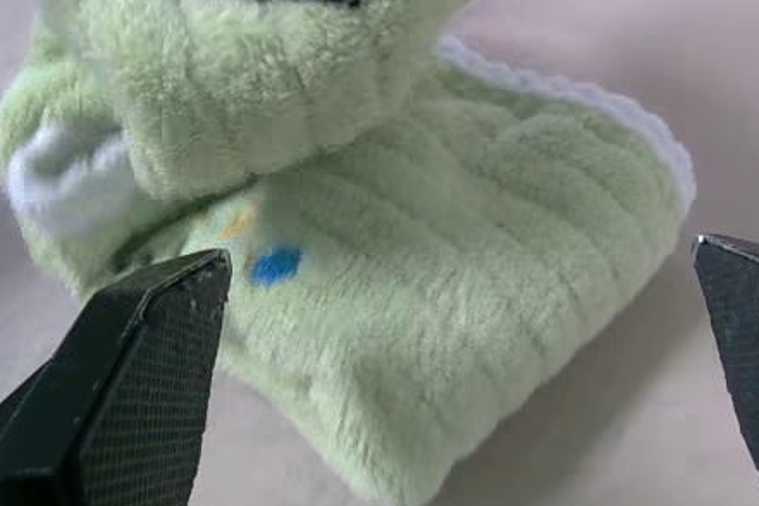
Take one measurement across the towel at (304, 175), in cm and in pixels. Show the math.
Physical span ~ 13.9 cm
Edges: (33, 254), (600, 89)
Span in pixels = sqrt((600 - 33)**2 + (254 - 89)**2) = 591 px
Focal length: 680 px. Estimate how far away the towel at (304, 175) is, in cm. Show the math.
Depth = focal length * physical span / span in pixels = 680 * 13.9 / 591 = 16.0 cm
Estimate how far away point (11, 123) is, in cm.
13.7
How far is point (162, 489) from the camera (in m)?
0.07
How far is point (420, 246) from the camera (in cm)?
14.4
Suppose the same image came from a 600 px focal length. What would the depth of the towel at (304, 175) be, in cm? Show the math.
Depth = focal length * physical span / span in pixels = 600 * 13.9 / 591 = 14.1 cm
